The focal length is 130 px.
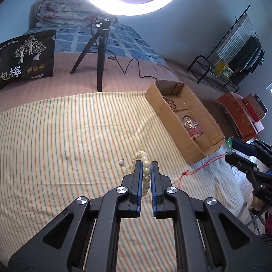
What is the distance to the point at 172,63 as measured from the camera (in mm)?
1681

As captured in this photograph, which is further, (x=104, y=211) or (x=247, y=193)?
(x=247, y=193)

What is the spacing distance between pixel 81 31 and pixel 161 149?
0.893 meters

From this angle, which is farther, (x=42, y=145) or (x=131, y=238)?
(x=42, y=145)

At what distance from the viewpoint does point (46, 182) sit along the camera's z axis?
0.579ft

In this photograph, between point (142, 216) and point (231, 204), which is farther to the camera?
point (231, 204)

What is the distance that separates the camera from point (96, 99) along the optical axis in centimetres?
31.7

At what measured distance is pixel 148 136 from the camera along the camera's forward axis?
0.315 metres

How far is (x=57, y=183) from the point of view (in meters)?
0.184

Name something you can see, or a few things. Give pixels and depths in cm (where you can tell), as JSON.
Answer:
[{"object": "bead bracelet", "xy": [144, 167]}, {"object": "striped cloth", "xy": [51, 146], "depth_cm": 21.2}, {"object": "cardboard box", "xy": [199, 146]}, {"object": "small pearl earring", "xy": [121, 161], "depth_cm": 25.1}]

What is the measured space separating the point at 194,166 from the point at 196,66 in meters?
2.218

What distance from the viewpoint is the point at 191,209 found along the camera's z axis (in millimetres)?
59

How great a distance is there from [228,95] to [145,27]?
4.556 ft

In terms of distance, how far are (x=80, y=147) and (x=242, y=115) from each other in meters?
1.720

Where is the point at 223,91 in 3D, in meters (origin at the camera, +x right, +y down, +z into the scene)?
(1.877, -0.966, 2.198)

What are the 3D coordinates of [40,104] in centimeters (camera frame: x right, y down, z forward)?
(-23.0, -7.1, 24.2)

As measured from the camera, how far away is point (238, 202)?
0.317 meters

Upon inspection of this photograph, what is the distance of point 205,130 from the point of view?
40.8cm
